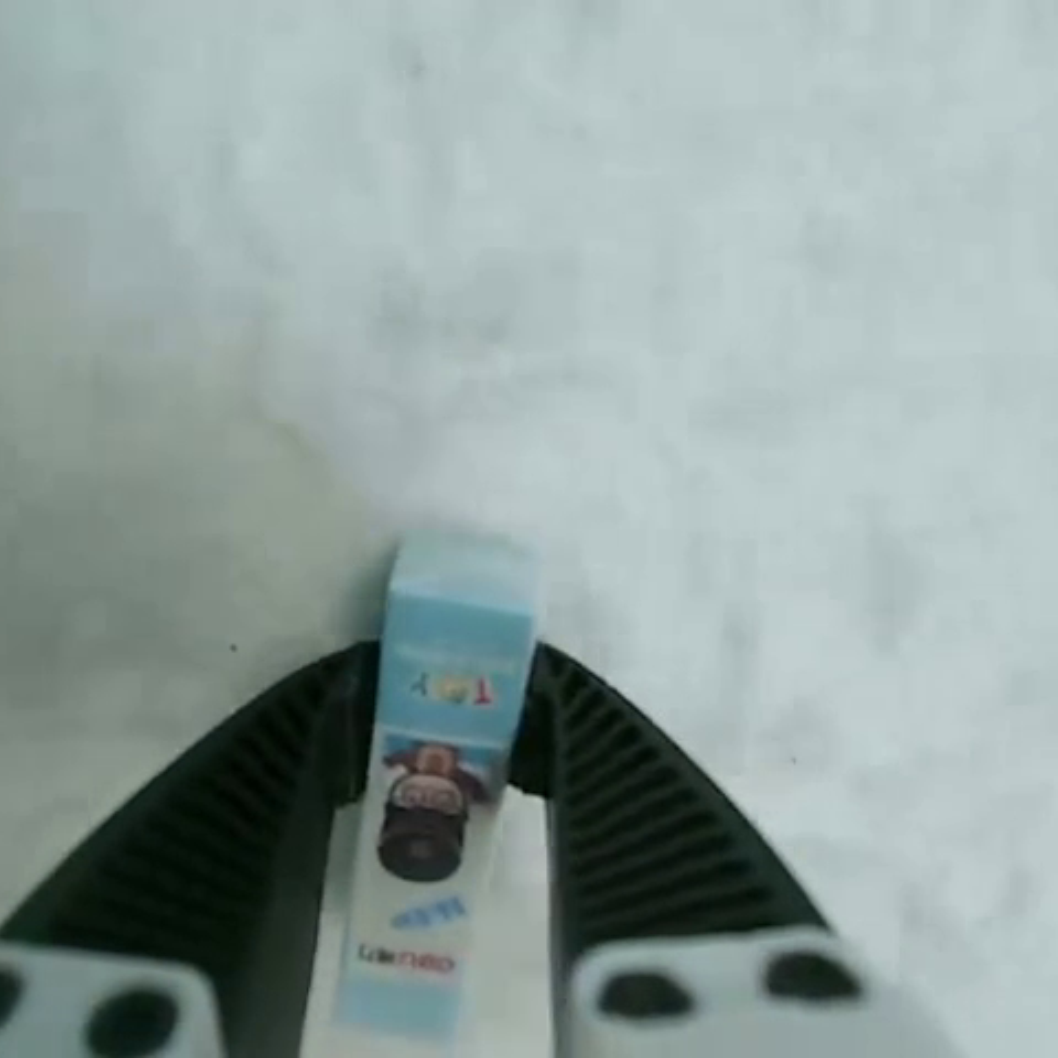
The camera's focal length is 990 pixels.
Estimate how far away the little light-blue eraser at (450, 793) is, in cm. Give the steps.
Real span: about 1.7 cm
Edges: (370, 782), (498, 800)
Span in pixels = sqrt((498 - 370)^2 + (800 - 782)^2) = 129 px
Distance = focal length * real span / span in pixels = 990 * 1.7 / 129 = 13.0 cm
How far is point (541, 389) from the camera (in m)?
0.133
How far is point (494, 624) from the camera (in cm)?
12.1
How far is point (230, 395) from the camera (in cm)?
13.2
